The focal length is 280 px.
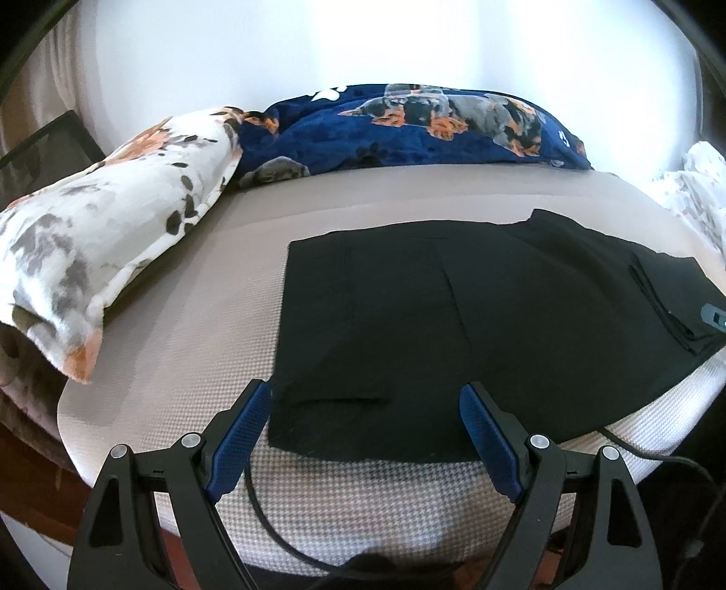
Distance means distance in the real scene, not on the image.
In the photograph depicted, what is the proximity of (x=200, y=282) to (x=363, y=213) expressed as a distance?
8.16 inches

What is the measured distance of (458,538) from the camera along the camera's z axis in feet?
0.313

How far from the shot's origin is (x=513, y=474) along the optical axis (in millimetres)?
60

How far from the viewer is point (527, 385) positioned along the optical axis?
5.13 inches

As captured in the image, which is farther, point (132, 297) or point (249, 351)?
point (132, 297)

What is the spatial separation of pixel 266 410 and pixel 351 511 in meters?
0.067

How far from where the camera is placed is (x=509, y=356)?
5.66 inches

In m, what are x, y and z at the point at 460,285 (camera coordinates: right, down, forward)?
(0.065, -0.015, 0.182)

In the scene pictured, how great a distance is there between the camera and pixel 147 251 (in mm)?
207

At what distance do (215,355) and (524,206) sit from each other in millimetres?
405

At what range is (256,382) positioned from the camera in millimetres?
110

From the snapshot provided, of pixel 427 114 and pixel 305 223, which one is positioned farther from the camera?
pixel 427 114

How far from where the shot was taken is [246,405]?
92 millimetres

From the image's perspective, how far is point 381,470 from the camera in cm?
12.6

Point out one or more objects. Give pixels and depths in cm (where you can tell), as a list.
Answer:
- pants (454, 318): 16.5 cm
- navy dog-print blanket (409, 132): 43.1 cm
- bed (191, 345): 20.0 cm
- floral pillow (114, 236)
- pale wall (272, 55)
- cable (267, 526)

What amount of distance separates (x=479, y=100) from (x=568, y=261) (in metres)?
0.442

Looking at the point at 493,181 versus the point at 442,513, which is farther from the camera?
the point at 493,181

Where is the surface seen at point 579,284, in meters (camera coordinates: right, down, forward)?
(0.179, -0.019, 0.181)
